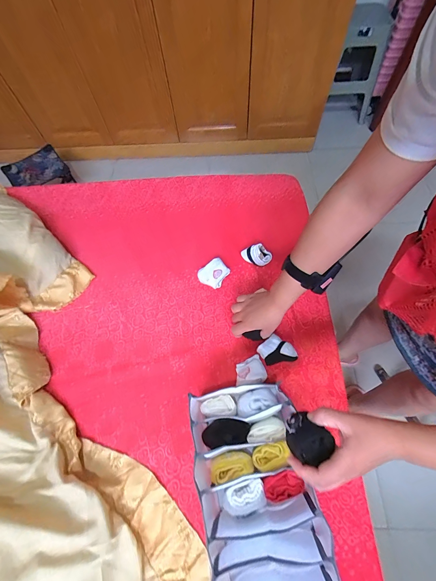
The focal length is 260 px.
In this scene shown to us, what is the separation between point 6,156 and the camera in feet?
5.97

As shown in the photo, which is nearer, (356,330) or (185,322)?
(185,322)

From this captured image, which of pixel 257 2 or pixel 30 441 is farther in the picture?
pixel 257 2

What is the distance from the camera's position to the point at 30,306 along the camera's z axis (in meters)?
0.68

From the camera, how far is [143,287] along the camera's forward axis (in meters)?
0.71

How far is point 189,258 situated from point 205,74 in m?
1.11

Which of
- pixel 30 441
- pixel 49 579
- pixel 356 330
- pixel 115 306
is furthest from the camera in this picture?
pixel 356 330

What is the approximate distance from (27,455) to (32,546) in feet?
0.51

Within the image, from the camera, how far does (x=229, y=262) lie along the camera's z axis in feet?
2.35

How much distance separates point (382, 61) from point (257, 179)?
1.57 m

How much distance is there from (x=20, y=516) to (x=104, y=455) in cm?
14.6

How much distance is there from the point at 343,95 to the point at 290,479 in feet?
7.25

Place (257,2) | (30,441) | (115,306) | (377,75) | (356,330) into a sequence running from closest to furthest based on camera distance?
(30,441) → (115,306) → (356,330) → (257,2) → (377,75)

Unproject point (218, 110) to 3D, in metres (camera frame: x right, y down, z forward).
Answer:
(0.005, -0.989, 1.436)

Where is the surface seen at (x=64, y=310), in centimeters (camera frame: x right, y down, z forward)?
(-40.9, 5.3, 69.4)

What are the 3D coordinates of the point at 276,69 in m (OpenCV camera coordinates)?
(0.289, -1.081, 1.281)

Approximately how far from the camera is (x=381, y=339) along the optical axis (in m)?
0.80

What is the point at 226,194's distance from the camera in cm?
84.7

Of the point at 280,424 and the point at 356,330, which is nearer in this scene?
the point at 280,424

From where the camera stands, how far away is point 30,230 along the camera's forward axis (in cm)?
73.8

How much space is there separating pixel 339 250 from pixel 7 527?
0.70 metres

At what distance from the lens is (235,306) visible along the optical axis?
576mm

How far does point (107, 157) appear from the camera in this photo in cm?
172.6
